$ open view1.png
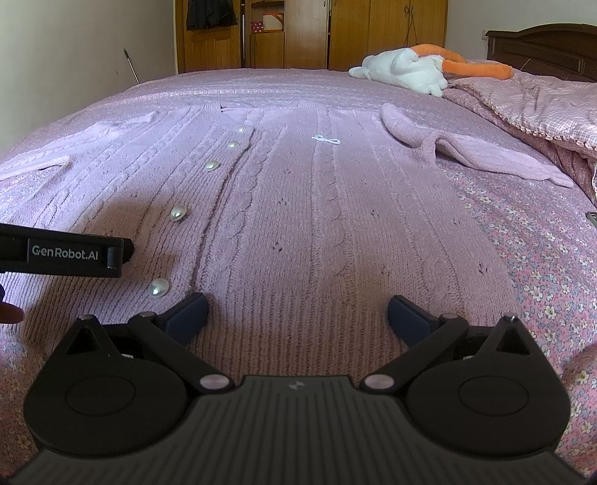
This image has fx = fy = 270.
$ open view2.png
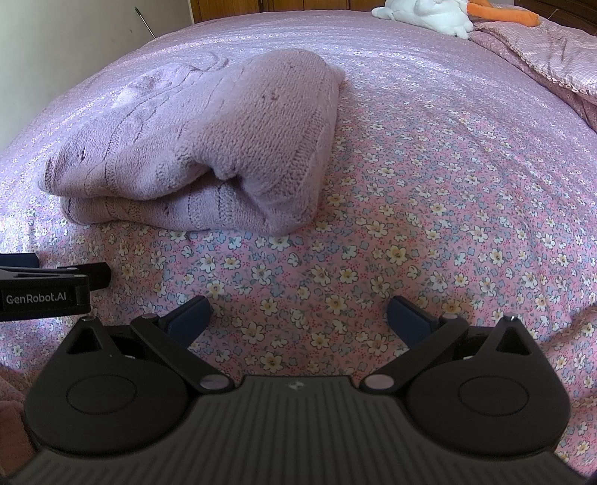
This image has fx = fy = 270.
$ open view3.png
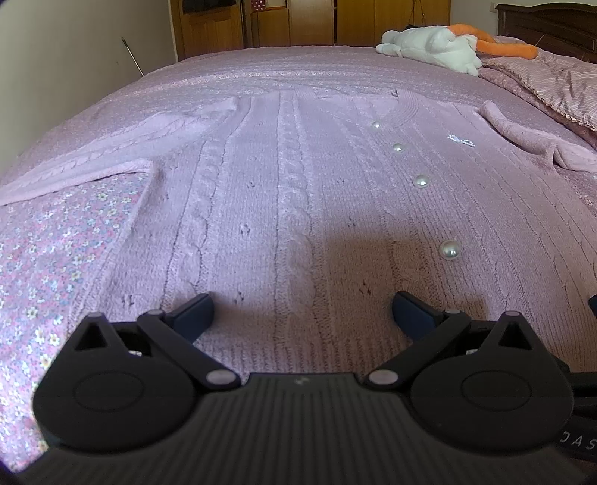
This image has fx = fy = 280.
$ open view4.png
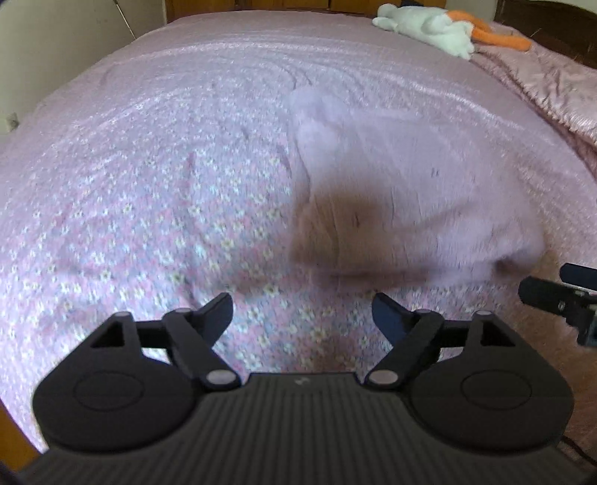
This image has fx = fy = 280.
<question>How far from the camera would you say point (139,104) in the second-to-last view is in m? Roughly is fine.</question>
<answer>0.47</answer>
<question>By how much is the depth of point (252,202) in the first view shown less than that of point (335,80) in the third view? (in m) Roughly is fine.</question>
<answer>0.30</answer>
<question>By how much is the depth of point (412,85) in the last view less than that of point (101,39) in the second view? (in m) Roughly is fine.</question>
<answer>0.97</answer>
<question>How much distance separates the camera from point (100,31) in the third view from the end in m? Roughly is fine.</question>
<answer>1.39</answer>
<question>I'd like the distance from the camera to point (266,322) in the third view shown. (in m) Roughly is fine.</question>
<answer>0.13</answer>
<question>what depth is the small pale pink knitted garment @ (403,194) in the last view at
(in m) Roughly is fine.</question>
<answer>0.19</answer>
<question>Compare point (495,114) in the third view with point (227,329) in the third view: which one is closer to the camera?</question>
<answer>point (227,329) in the third view</answer>
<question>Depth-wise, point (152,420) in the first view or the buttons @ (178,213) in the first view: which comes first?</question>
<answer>point (152,420) in the first view</answer>
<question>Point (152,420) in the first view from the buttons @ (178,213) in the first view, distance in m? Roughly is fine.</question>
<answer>0.17</answer>
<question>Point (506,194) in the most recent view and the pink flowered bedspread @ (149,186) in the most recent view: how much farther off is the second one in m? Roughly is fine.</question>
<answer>0.06</answer>
